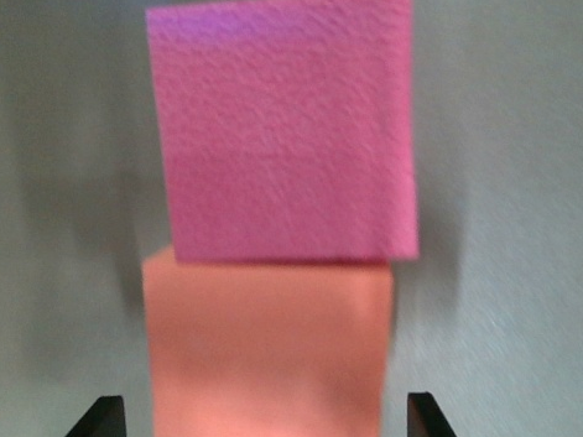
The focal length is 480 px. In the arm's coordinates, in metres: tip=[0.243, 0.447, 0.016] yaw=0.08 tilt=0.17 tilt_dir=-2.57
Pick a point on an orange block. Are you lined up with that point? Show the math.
Orange block: at (266, 372)
Where the gripper would land: (267, 399)
Error right in the picture ≈ 0.006 m
Error up in the picture ≈ 0.026 m
Picture right, in the arm's axes = (cos(yaw), sin(yaw)) = (cos(0.08), sin(0.08)) = (0.997, 0.080)
Picture up, in the arm's axes = (-sin(yaw), cos(yaw)) = (-0.080, 0.997)
Move = error right · picture right + error up · picture up = 0.006 · (0.997, 0.080) + 0.026 · (-0.080, 0.997) = (0.004, 0.026) m
Goal = tip + move = (0.243, 0.447) + (0.004, 0.026) = (0.247, 0.473) m
Length of the move = √(0.004² + 0.026²) = 0.026 m
Lined up (within 0.02 m)? 0.026 ≥ 0.02, so no
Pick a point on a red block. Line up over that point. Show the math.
Red block: at (285, 125)
Where the gripper would land: (267, 399)
Error right in the picture ≈ 0.013 m
Error up in the picture ≈ 0.091 m
Picture right, in the arm's axes = (cos(yaw), sin(yaw)) = (cos(0.08), sin(0.08)) = (0.997, 0.080)
Picture up, in the arm's axes = (-sin(yaw), cos(yaw)) = (-0.080, 0.997)
Move = error right · picture right + error up · picture up = 0.013 · (0.997, 0.080) + 0.091 · (-0.080, 0.997) = (0.006, 0.092) m
Goal = tip + move = (0.243, 0.447) + (0.006, 0.092) = (0.249, 0.539) m
Length of the move = √(0.006² + 0.092²) = 0.092 m
Lined up to begin with (within 0.02 m)? 0.092 ≥ 0.02, so no
